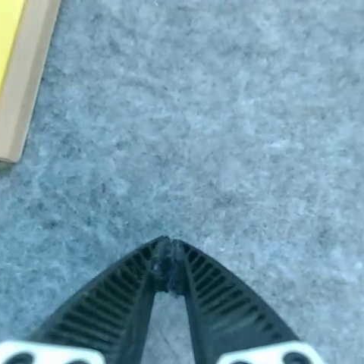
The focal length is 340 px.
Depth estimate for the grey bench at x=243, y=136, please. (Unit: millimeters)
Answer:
About 140 millimeters
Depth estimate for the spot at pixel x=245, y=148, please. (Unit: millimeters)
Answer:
About 139 millimeters
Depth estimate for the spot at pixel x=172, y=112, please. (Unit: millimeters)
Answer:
About 144 millimeters
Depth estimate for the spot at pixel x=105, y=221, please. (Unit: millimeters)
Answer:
About 139 millimeters
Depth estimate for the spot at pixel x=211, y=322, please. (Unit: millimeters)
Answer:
About 87 millimeters
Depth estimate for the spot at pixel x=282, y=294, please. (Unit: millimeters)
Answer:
About 130 millimeters
